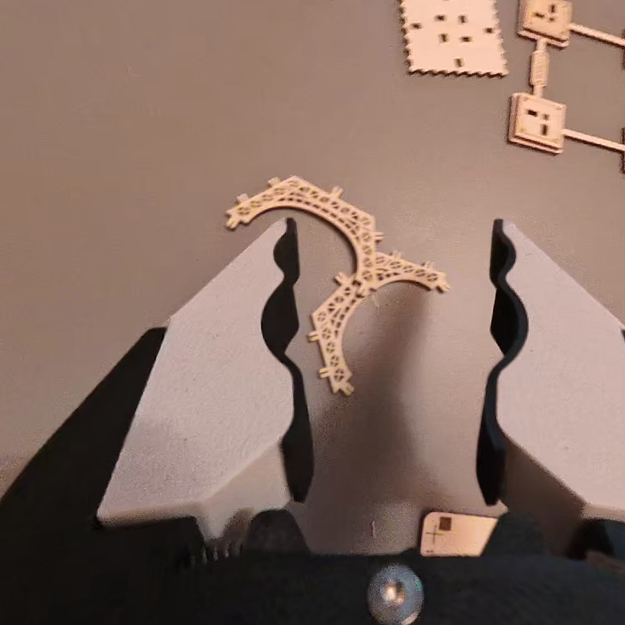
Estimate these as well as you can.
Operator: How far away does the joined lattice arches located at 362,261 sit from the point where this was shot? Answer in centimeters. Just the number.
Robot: 18.1
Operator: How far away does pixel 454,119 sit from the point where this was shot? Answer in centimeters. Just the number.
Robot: 19.5
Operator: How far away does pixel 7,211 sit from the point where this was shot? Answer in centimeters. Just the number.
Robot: 18.3
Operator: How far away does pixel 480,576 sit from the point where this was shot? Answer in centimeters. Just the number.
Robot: 5.2
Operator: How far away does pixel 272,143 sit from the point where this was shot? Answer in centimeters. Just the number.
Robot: 19.0
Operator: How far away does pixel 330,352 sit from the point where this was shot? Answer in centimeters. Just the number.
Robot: 17.8
